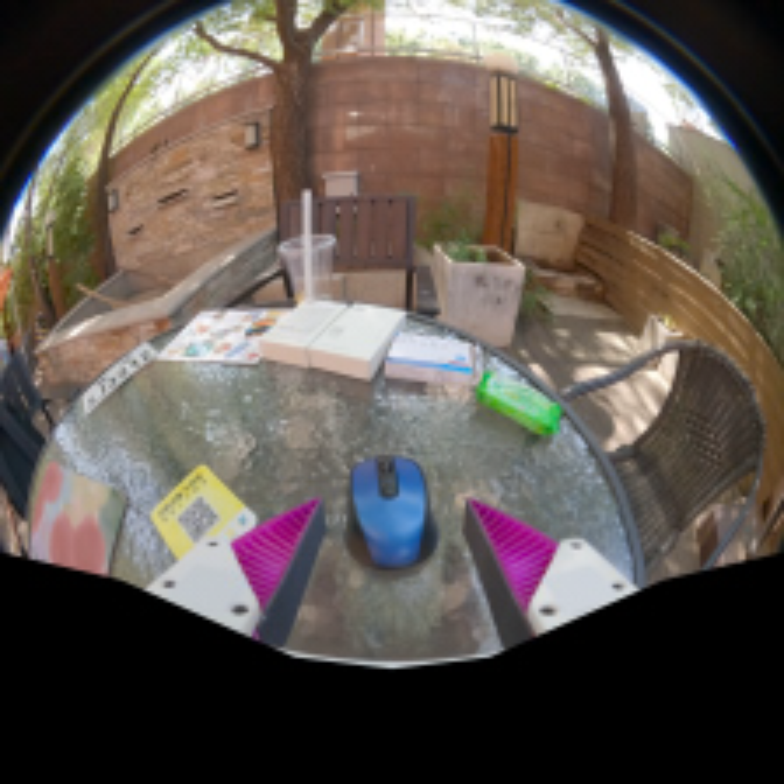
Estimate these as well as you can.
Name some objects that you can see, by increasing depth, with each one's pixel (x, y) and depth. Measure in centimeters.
blue computer mouse: [390, 512]; 18.2 cm
yellow QR code card: [201, 505]; 20.9 cm
green plastic package: [509, 397]; 28.5 cm
white box: [421, 358]; 33.4 cm
white box: [355, 344]; 34.0 cm
white box: [288, 337]; 34.8 cm
clear plastic cup: [323, 246]; 39.4 cm
colorful sticker sheet: [218, 337]; 40.9 cm
brown wooden bench: [372, 232]; 94.8 cm
white planter: [481, 299]; 150.4 cm

